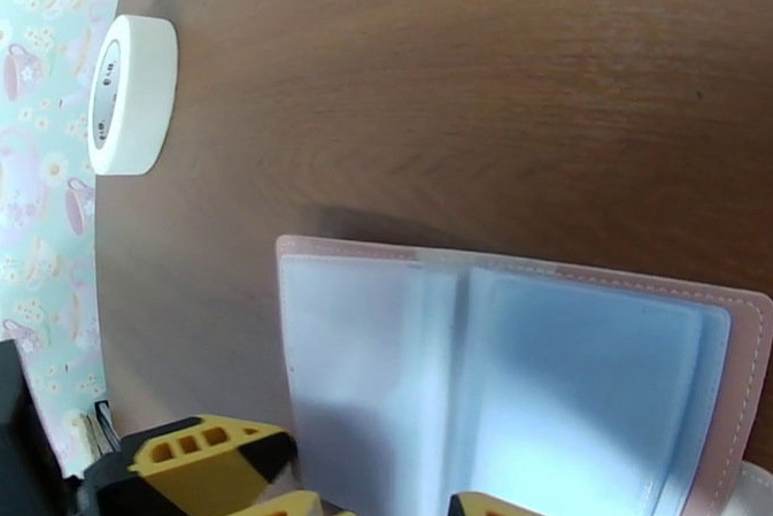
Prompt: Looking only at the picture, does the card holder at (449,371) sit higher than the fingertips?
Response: Yes

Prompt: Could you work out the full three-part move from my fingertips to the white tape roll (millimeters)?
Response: Left: 164 millimetres, up: 64 millimetres, forward: 206 millimetres

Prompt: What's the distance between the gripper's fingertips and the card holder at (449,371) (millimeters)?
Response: Around 53 millimetres

